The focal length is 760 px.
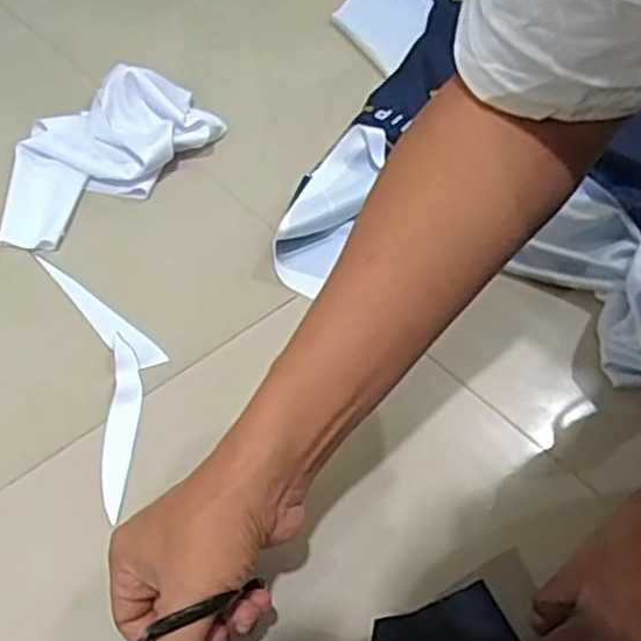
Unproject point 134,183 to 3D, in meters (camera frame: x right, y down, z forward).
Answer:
(-0.164, -0.121, 0.651)

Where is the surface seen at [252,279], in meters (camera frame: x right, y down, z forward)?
(-0.058, -0.033, 0.618)

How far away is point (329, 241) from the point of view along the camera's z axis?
0.65m

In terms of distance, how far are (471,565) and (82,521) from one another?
246 millimetres

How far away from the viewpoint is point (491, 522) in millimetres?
518

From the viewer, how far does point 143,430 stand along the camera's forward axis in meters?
0.52

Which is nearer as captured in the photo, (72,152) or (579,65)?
(579,65)

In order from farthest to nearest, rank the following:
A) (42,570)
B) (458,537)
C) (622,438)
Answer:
(622,438), (458,537), (42,570)

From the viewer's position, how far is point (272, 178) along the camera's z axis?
1.80 metres

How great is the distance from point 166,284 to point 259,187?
122.9cm

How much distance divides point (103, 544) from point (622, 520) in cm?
31.7

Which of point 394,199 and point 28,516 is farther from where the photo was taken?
point 28,516

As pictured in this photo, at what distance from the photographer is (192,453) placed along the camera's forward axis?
1.708ft

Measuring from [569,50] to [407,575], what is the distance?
308mm

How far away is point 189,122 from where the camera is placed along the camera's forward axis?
2.224ft

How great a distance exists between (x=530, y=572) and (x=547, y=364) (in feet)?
0.54

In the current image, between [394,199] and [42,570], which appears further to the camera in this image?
[42,570]

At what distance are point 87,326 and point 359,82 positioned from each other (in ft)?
4.62

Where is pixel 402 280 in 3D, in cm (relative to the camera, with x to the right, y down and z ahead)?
(3.9, -2.0, 40.2)

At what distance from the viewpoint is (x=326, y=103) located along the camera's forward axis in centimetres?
180.0

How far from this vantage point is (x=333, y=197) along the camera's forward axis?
649 mm

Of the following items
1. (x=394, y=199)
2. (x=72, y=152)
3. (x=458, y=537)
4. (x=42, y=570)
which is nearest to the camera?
(x=394, y=199)

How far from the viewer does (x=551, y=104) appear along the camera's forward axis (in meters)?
0.39
